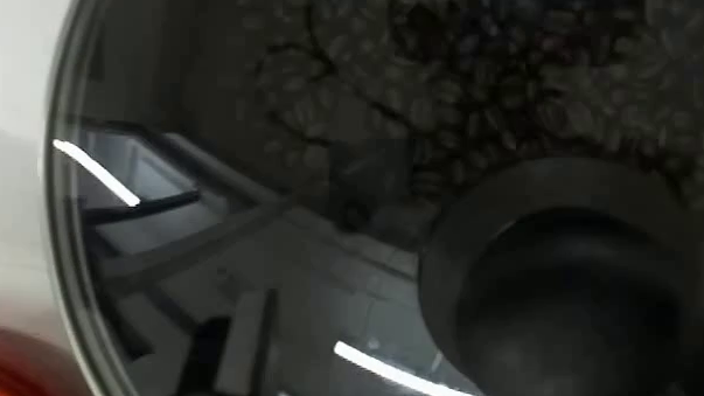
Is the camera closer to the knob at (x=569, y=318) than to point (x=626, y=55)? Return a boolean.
True
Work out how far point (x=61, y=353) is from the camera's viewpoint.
Approx. 35.2 cm
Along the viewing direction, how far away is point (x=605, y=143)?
Approx. 26.8 cm
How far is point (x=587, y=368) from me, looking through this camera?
Approx. 16.0 cm
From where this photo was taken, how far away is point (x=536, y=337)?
Approx. 16.2 cm
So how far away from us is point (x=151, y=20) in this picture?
Approx. 23.7 cm
